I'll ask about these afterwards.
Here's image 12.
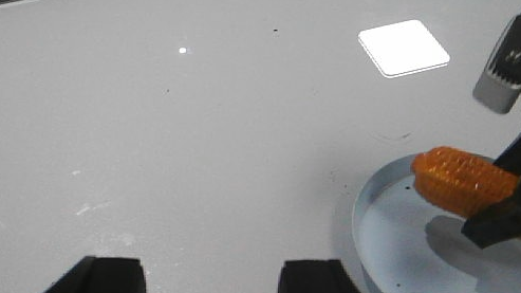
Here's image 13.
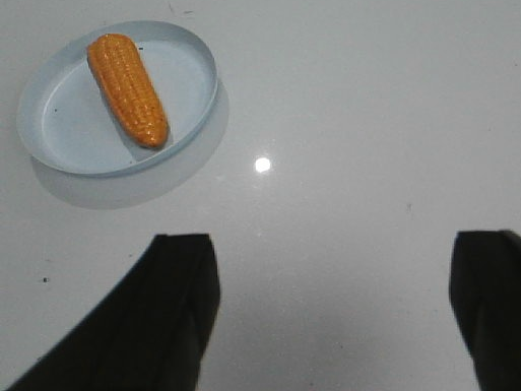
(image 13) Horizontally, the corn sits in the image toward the left.
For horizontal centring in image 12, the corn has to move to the left.
